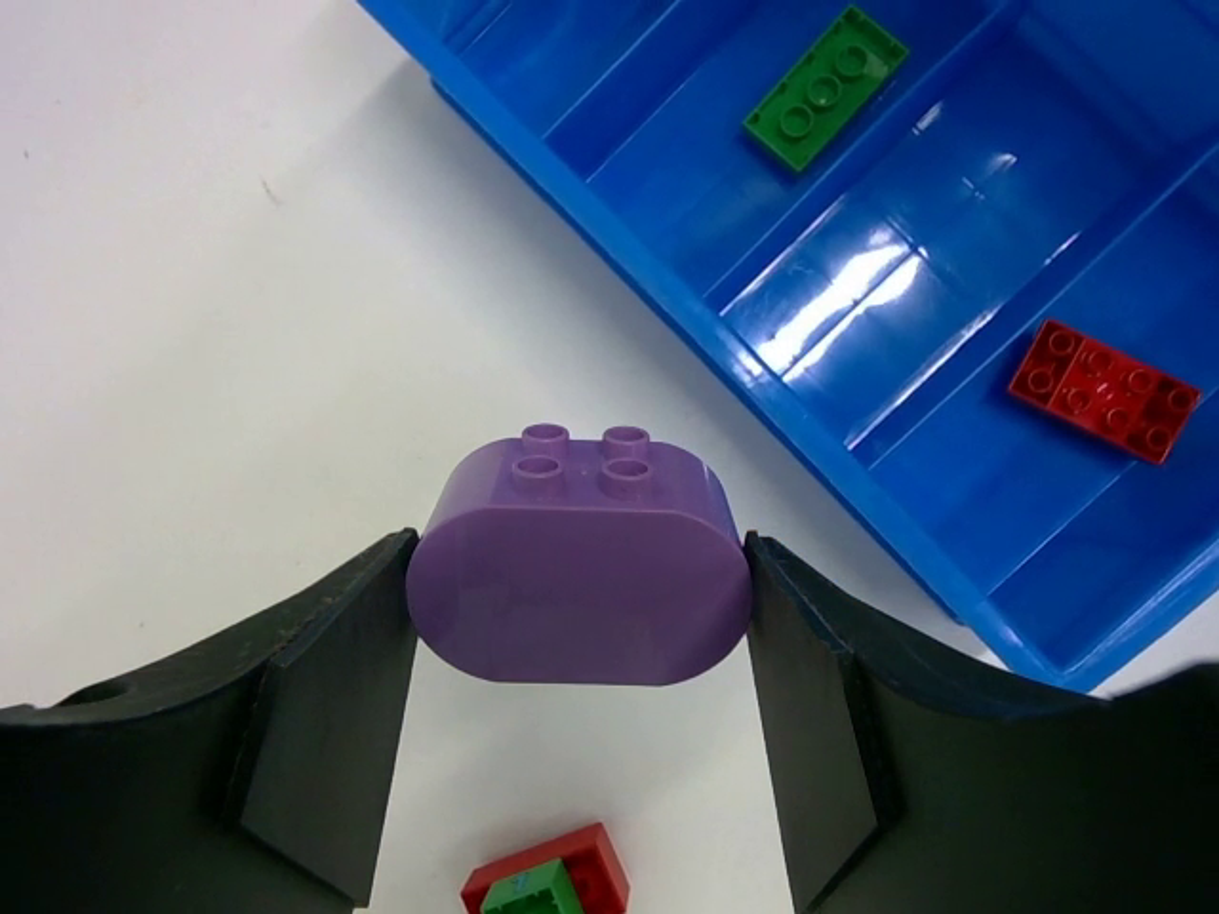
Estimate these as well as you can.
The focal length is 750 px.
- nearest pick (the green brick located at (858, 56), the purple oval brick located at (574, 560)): the purple oval brick
